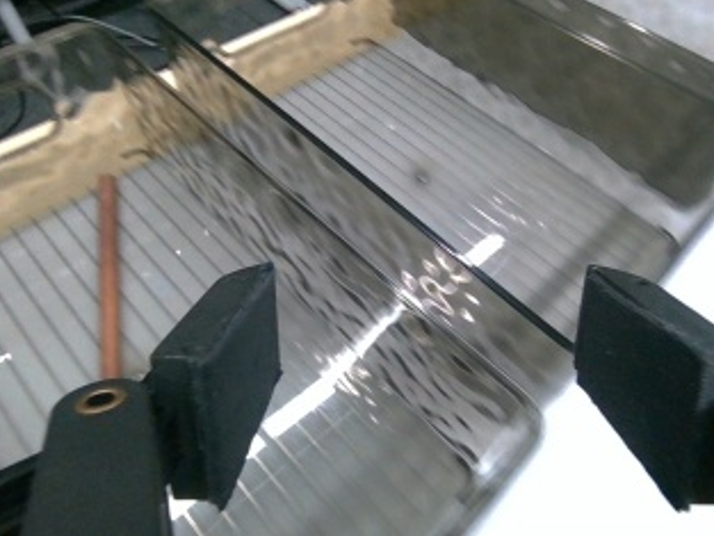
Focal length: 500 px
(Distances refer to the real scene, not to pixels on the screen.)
How far is pixel x=379, y=413 to pixel x=464, y=407? Tell me briefly.
The distance of pixel x=379, y=413 from pixel x=464, y=407 is about 2.0 inches.

What's the camera depth reading for pixel x=555, y=363? Tell me briefly.
Pixel x=555, y=363 lies at roughly 6.1 inches from the camera.

distance from camera to pixel x=587, y=413? Use a full sentence.
In this image, the depth of pixel x=587, y=413 is roughly 8.3 inches.

Tell me the distance from the viewpoint to pixel x=270, y=413. Tell me briefly.
The picture puts pixel x=270, y=413 at a depth of 8.3 inches.

Give the depth of pixel x=464, y=407 relative to the camera. Tell me briefly.
From the lens, pixel x=464, y=407 is about 6.6 inches away.

Which one is less deep in the scene, pixel x=589, y=204 or pixel x=379, y=413? Use a full sentence.
Comparing how far pixel x=589, y=204 and pixel x=379, y=413 are from the camera, the nearer is pixel x=379, y=413.

